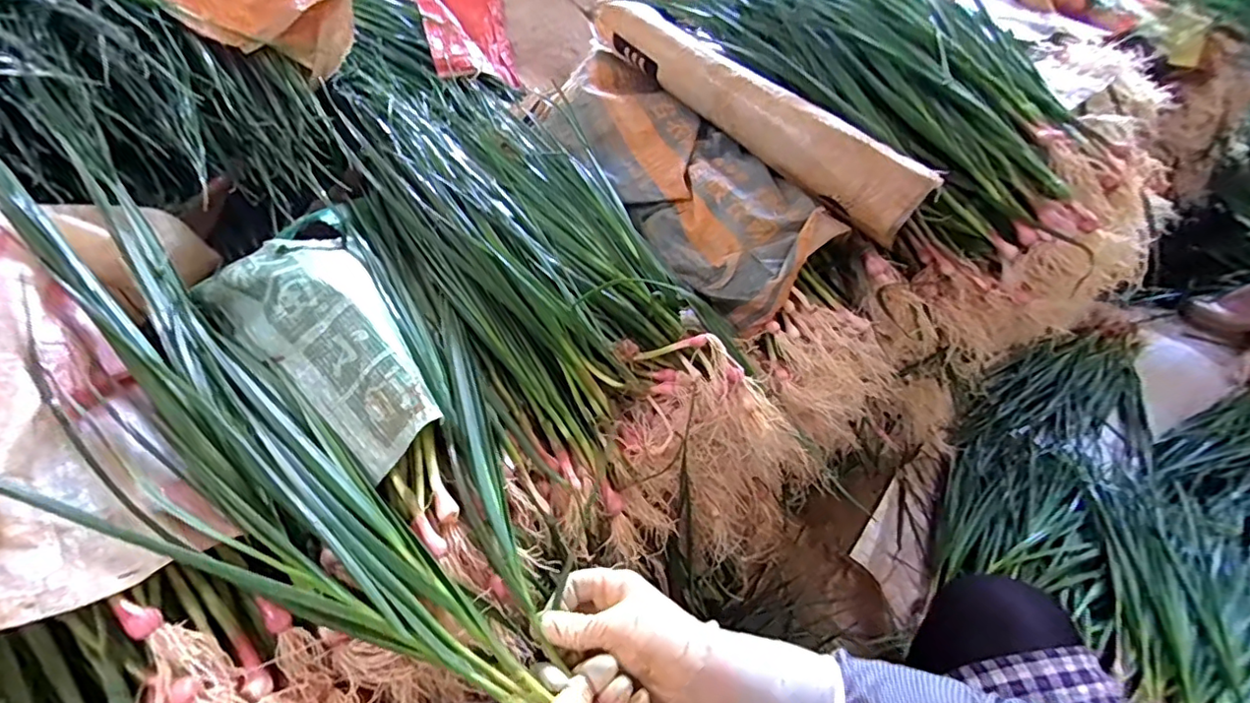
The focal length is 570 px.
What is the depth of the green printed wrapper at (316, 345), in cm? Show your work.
Edge pixels: (229, 264), (410, 446)
True size ≈ 20.8 cm
Size in the image = √((410 - 229)² + (446 - 264)²) = 257 px
Depth = focal length · true size / size in the image = 570 · 20.8 / 257 = 46.1 cm
